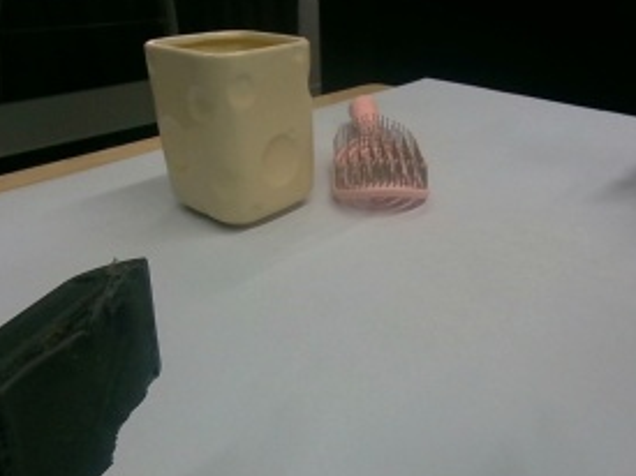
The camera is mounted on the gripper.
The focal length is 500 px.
Quick check: width of the cup at pixel column 234, row 123?
A. 1.9 inches B. 3.8 inches
B.
